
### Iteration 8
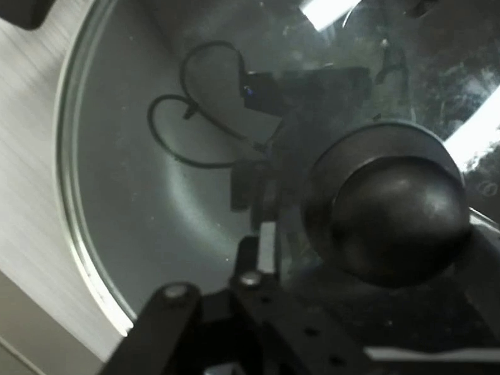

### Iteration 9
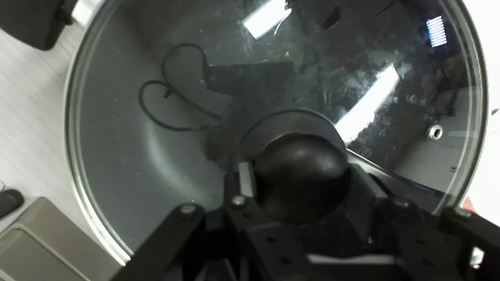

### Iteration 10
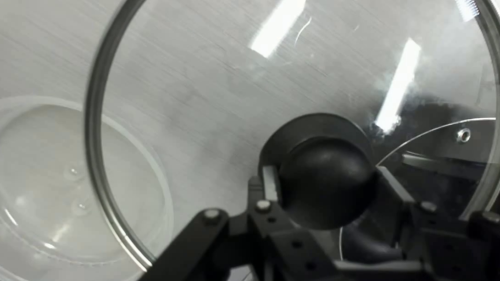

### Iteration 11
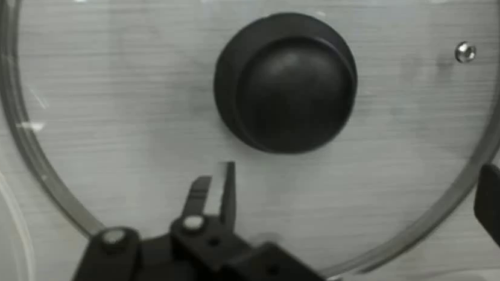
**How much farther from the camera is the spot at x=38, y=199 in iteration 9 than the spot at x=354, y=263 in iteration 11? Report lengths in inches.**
2.4 inches.

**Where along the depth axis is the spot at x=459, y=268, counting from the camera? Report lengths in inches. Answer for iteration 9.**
Approximately 4.7 inches.

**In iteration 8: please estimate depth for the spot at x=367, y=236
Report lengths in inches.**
Approximately 5.8 inches.

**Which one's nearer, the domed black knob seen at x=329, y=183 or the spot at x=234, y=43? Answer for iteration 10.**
The domed black knob seen at x=329, y=183.

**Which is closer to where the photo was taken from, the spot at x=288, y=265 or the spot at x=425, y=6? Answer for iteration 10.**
The spot at x=288, y=265.

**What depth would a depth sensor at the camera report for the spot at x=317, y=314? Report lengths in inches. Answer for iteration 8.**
Approximately 3.9 inches.

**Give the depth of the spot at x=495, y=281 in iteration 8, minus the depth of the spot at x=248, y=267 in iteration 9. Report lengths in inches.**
1.2 inches.

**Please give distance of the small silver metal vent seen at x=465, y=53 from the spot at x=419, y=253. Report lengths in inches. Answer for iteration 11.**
Approximately 4.4 inches.

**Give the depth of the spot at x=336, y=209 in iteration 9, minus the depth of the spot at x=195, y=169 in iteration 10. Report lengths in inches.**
-10.0 inches.

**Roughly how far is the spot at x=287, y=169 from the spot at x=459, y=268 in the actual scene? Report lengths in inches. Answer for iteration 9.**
Approximately 2.8 inches.

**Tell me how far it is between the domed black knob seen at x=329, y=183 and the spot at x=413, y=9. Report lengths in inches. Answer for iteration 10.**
Approximately 11.9 inches.

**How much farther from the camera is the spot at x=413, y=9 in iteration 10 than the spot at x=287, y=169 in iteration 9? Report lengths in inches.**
8.4 inches.

